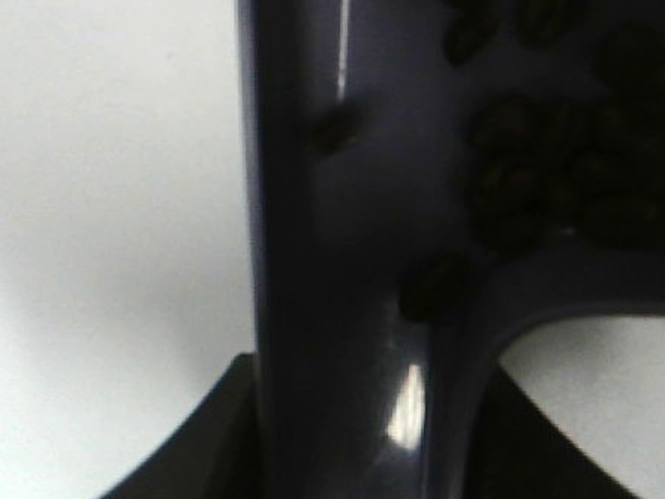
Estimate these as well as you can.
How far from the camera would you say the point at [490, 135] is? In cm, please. roughly 10.9 cm
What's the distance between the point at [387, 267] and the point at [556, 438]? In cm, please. roughly 3.8 cm
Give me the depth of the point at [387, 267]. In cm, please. roughly 11.7 cm
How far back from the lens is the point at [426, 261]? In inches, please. roughly 4.6 in
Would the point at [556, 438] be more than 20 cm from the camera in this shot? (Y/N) N
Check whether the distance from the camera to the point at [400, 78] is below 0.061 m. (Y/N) N
